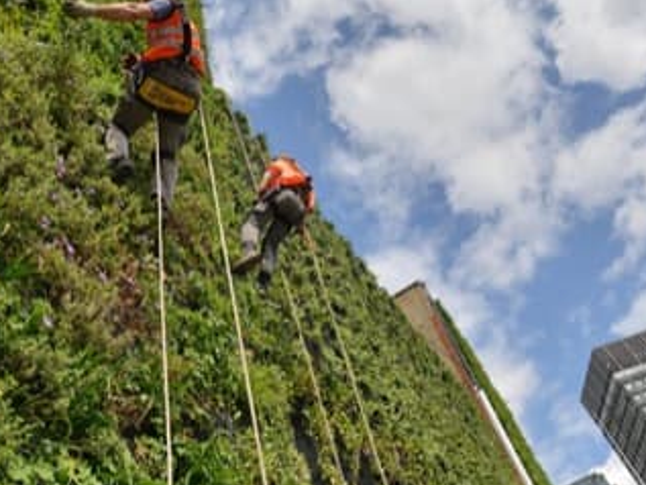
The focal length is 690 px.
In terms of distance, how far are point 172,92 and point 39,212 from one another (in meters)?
2.08

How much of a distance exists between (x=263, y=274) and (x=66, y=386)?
4.48 m

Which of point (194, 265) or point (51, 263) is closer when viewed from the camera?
point (51, 263)

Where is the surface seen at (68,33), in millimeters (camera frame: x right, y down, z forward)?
(-2086, -1715, 5379)

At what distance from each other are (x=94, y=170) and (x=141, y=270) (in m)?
0.79

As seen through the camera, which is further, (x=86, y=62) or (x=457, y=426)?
(x=457, y=426)

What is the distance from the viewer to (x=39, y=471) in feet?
8.23

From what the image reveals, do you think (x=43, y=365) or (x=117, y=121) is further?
(x=117, y=121)

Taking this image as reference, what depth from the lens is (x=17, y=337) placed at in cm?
281

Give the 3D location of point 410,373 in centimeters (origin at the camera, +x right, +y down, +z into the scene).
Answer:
(146, 226, 1221)

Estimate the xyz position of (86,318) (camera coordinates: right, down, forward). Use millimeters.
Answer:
(-1203, 389, 3364)

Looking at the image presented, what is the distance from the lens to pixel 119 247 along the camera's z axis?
14.3 feet

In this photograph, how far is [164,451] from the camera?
3.48 metres

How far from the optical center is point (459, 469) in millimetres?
10219

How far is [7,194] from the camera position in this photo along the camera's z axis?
3.35m

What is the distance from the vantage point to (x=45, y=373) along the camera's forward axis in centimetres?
282

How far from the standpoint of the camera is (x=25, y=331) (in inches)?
115

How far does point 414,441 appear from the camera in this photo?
8.85 m

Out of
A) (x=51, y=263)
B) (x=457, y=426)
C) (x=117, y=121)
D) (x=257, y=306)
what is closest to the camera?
(x=51, y=263)

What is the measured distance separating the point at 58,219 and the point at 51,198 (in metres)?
0.15

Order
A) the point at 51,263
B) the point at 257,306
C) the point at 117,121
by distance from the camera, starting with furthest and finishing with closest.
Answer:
the point at 257,306, the point at 117,121, the point at 51,263

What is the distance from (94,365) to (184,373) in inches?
37.5

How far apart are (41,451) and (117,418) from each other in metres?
0.67
